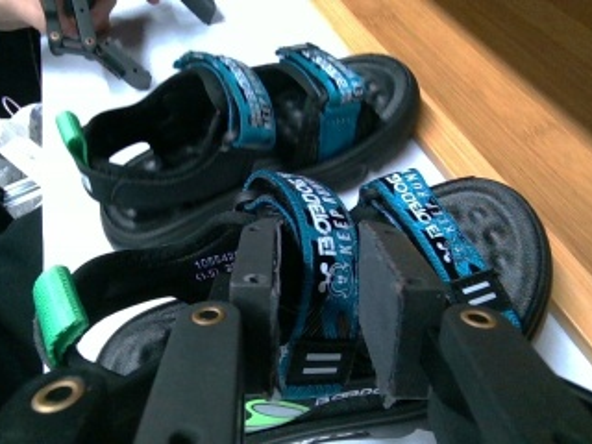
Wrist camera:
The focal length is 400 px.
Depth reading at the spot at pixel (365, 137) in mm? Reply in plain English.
The spot at pixel (365, 137) has a depth from the camera of 214 mm.

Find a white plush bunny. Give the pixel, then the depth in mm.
I don't see a white plush bunny.

